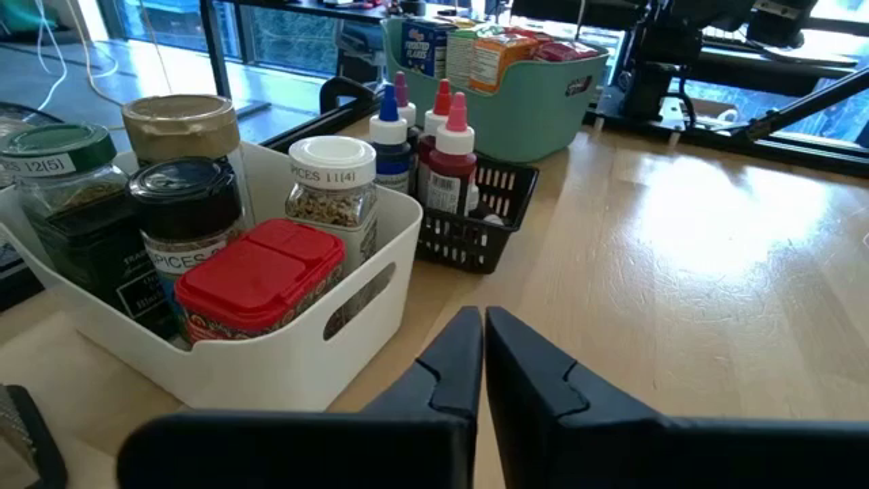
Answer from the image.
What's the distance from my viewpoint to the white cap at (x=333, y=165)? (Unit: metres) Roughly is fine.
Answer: ~0.22 metres
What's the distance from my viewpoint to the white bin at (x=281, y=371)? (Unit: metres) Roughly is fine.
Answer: ~0.18 metres
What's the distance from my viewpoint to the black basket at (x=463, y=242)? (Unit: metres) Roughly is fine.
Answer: ~0.32 metres
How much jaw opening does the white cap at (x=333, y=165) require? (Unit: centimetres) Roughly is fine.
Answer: ~4 centimetres
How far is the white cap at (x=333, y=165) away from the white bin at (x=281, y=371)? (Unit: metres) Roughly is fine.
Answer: ~0.10 metres
